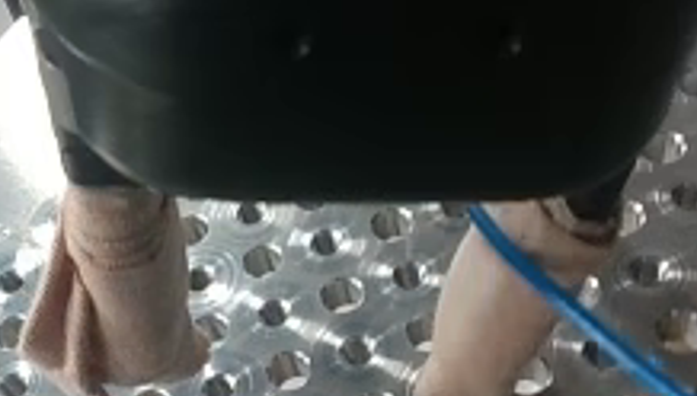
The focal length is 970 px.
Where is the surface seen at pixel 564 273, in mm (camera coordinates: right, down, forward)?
(29, 10, 134)

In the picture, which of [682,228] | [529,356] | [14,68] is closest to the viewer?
[529,356]

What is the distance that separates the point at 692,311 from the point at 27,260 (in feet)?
0.459

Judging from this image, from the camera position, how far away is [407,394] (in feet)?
0.591

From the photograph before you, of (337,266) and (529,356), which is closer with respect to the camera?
(529,356)

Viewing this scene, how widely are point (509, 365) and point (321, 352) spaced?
50mm

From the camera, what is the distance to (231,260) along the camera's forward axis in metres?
0.207

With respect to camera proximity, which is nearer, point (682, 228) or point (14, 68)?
point (682, 228)

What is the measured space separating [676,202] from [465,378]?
69 mm

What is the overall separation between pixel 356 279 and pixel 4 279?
3.17 inches

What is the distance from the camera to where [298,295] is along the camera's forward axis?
0.650ft

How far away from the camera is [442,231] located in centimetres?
20.3

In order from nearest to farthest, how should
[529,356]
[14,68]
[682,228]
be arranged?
1. [529,356]
2. [682,228]
3. [14,68]

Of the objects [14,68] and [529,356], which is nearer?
[529,356]

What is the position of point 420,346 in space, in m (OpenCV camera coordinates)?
(0.014, 0.029, 0.192)

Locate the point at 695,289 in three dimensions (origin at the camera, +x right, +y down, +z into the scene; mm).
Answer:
(64, 17, 185)

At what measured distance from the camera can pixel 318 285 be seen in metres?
0.199

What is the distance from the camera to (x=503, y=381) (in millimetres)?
154

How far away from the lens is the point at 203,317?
199 mm

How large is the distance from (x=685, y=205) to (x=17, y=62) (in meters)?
0.173

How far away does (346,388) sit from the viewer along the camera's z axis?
183mm

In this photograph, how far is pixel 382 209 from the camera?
208mm
